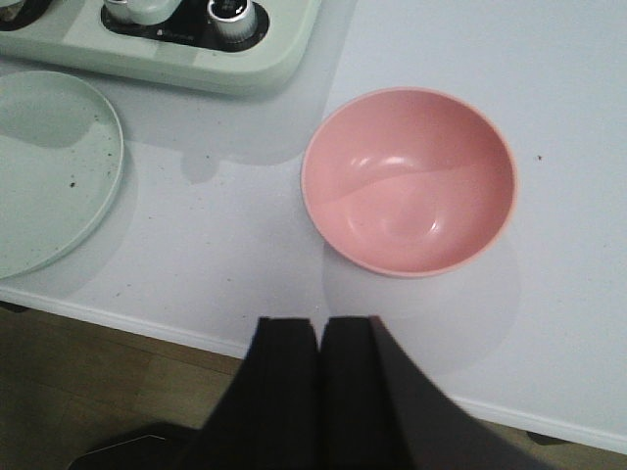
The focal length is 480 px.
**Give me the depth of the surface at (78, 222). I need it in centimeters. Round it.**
about 37 cm

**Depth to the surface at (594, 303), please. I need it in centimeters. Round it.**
about 32 cm

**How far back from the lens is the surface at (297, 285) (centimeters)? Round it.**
about 35 cm

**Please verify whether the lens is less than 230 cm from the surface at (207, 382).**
yep

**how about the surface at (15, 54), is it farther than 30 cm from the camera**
yep

